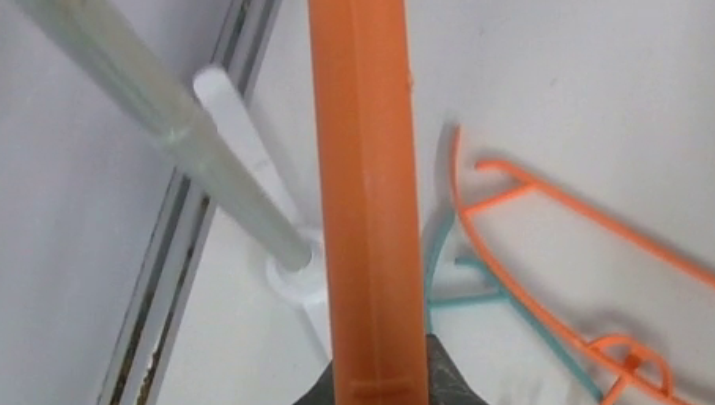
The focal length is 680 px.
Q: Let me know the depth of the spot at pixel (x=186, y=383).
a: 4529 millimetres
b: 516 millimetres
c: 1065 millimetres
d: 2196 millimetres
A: b
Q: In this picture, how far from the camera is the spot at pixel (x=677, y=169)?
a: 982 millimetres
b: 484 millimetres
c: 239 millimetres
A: b
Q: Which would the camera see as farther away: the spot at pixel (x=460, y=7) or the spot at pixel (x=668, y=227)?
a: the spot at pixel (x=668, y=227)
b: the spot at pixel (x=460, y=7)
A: b
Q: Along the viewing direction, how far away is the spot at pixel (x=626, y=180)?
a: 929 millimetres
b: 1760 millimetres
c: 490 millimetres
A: c
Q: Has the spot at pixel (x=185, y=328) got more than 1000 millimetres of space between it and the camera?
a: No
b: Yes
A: a
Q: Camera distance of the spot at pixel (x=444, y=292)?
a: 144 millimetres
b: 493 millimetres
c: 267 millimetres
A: b
